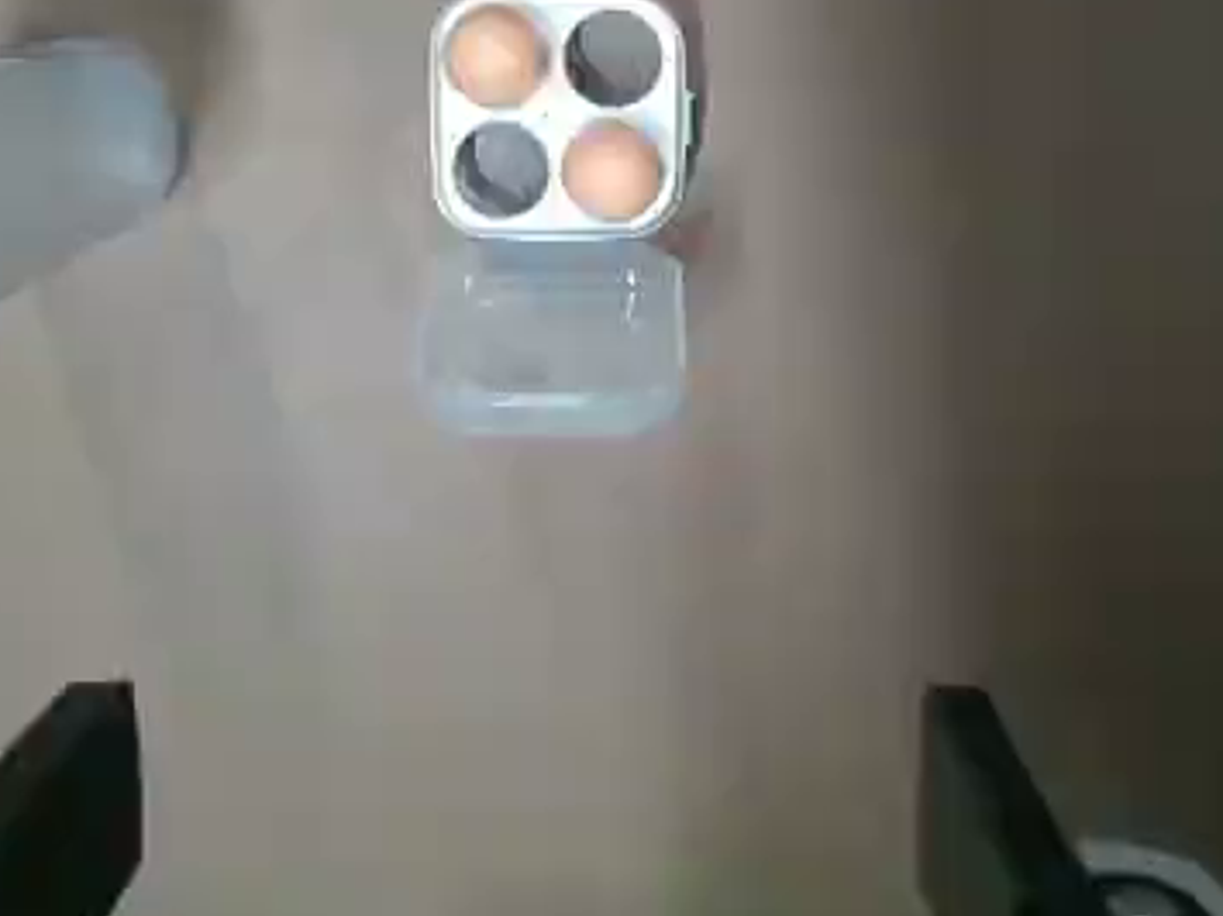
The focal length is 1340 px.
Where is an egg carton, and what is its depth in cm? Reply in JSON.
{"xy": [501, 153], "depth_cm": 56.1}
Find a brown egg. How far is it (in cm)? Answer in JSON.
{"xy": [614, 170], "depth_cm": 54.3}
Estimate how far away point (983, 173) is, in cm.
58.9
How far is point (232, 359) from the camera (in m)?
0.612
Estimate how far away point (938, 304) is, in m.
0.603
